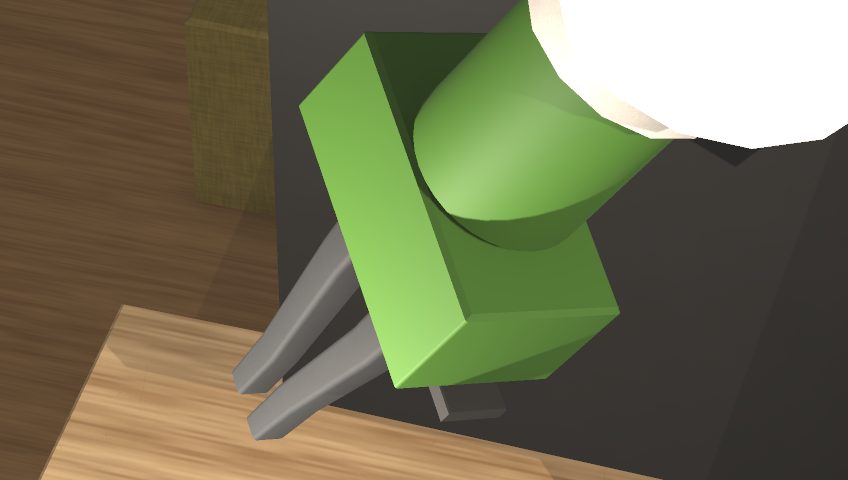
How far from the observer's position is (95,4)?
117.05 inches

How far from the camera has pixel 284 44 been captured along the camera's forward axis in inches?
50.96

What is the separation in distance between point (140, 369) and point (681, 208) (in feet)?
1.257

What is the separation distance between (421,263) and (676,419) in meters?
0.401

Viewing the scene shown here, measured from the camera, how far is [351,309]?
1.389 meters

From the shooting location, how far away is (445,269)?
0.986 meters

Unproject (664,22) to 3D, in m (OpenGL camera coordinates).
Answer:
(0.064, 0.058, -0.882)

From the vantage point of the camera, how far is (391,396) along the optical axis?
4.656ft

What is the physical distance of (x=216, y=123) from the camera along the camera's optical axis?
8.912ft

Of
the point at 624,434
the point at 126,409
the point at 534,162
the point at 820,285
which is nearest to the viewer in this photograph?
the point at 534,162

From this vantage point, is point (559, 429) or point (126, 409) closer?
point (559, 429)

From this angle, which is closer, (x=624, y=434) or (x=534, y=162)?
(x=534, y=162)

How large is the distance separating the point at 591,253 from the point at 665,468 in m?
0.398

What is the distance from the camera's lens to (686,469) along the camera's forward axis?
1396mm

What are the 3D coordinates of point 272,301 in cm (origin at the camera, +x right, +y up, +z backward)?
(-12.4, -5.0, -270.8)

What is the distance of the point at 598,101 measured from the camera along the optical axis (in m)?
0.930

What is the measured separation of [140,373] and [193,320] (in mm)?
42

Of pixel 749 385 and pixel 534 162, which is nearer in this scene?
pixel 534 162

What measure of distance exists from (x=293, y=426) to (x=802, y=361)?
0.293 metres

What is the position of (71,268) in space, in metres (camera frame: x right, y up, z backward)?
(-0.291, -0.024, -2.735)

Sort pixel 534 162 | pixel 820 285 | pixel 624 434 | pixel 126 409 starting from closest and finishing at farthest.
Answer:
pixel 534 162
pixel 820 285
pixel 624 434
pixel 126 409

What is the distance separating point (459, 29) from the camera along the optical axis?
1262 millimetres

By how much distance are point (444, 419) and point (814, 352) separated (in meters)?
0.341
